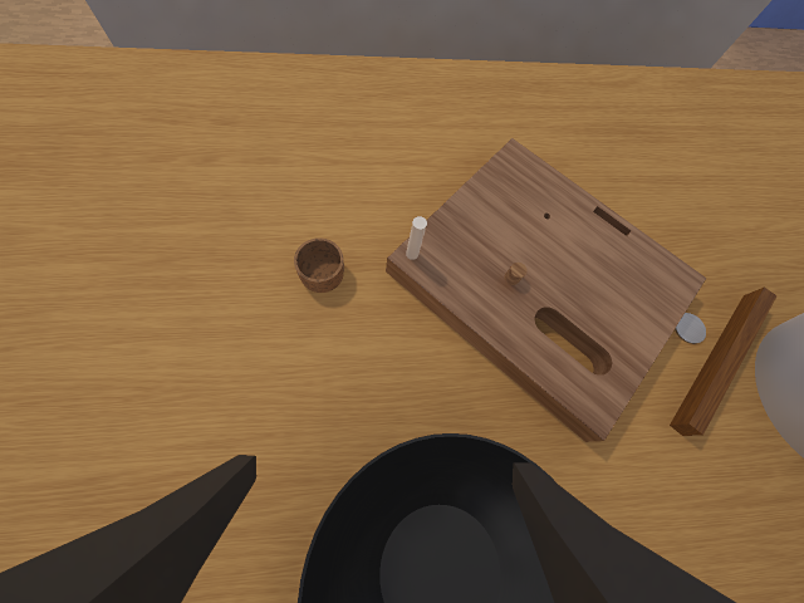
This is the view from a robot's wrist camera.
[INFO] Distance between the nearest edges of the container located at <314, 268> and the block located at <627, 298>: 32 mm
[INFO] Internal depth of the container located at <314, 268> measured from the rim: 19 mm
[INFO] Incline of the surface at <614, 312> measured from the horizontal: 0 degrees
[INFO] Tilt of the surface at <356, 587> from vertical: 50 degrees
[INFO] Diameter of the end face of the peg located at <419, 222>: 9 mm
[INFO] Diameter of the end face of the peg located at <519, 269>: 12 mm
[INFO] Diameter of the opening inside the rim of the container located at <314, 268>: 31 mm
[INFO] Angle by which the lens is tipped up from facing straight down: 21 degrees
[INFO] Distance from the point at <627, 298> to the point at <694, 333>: 72 mm
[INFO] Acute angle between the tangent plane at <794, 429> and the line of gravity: 8 degrees
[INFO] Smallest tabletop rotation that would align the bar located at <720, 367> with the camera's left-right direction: 49 degrees
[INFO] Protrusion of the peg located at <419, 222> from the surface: 43 mm
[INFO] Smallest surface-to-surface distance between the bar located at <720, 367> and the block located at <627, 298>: 42 mm
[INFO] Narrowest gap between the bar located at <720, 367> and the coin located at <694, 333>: 10 mm
